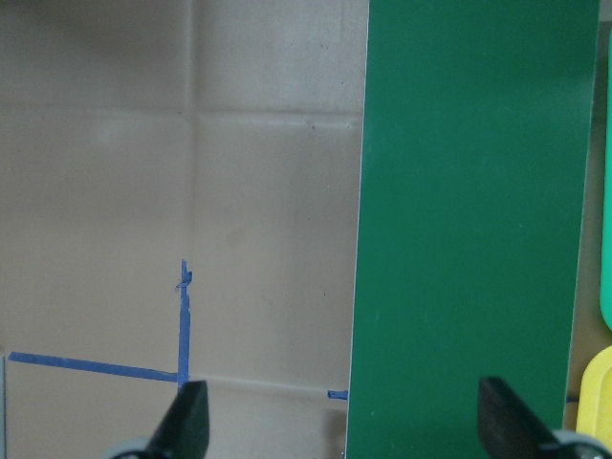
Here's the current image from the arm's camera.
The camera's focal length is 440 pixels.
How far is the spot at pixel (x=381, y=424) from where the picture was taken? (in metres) 0.320 metres
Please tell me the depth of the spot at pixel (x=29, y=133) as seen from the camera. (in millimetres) 423 millimetres
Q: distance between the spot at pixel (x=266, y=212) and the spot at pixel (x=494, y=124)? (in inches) 7.8 inches
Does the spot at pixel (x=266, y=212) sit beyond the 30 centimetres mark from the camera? yes
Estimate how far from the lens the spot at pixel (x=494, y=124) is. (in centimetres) 29.5 centimetres
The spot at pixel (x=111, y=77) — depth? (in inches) 16.0 inches
